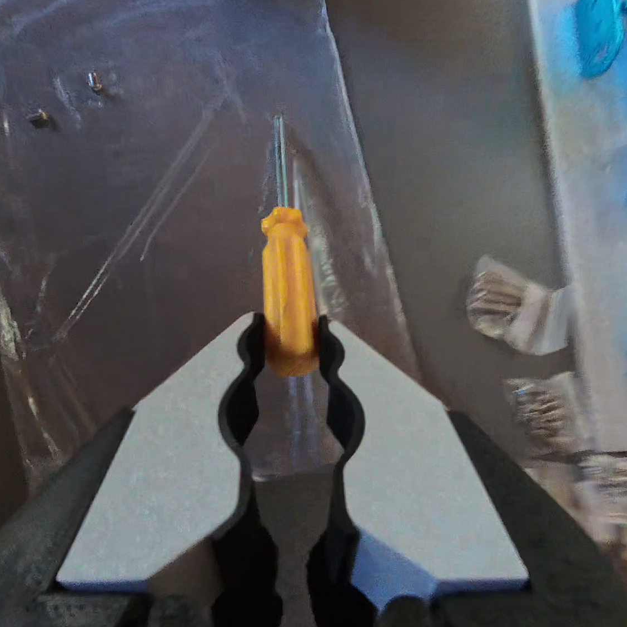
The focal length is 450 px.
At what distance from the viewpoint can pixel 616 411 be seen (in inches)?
9.49

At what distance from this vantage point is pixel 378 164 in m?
0.247

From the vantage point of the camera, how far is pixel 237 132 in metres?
0.228

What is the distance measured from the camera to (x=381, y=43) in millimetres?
271

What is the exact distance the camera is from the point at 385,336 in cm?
21.8

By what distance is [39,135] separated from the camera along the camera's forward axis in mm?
199

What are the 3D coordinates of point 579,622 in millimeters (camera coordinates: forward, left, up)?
(55, -34, -41)

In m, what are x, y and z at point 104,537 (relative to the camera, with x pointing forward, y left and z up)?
(0.064, 0.032, -0.035)

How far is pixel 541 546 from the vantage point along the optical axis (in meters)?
0.065

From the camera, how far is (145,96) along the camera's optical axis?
0.219 metres

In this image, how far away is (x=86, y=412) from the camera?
0.171 m

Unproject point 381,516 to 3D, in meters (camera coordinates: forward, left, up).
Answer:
(0.069, -0.011, -0.033)
